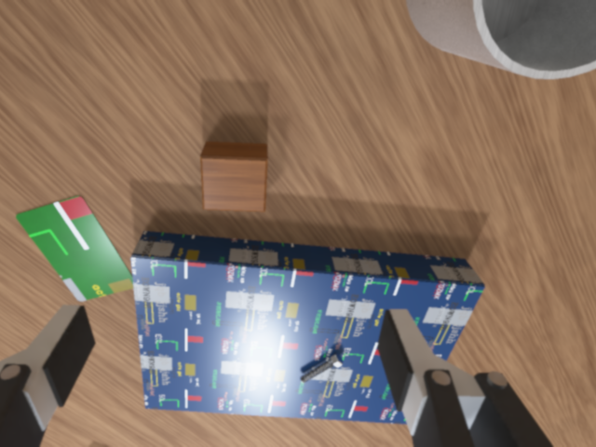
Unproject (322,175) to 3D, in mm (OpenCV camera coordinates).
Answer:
(16, -32, 258)

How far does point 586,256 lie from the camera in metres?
0.310

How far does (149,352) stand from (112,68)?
20.6 centimetres

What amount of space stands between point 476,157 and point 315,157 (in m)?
0.106

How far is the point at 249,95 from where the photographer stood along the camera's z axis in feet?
0.743

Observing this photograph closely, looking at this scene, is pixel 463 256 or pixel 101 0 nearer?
pixel 101 0

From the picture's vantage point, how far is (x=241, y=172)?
0.729 feet

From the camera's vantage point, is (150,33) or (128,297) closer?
(150,33)

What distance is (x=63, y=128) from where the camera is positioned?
22.7cm

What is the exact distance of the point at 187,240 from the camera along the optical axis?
0.267 m

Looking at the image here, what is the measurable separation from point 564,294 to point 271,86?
29.2 cm

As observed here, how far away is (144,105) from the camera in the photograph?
0.224 metres

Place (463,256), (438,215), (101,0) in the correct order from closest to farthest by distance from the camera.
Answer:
1. (101,0)
2. (438,215)
3. (463,256)

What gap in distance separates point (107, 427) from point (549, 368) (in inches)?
17.59

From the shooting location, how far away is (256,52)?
215mm

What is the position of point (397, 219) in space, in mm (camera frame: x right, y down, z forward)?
(70, -3, 280)

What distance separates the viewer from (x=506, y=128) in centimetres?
25.1

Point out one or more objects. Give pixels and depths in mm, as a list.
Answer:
- card (77, 248): 271 mm
- block (234, 176): 223 mm
- bolt (323, 367): 301 mm
- book (284, 323): 282 mm
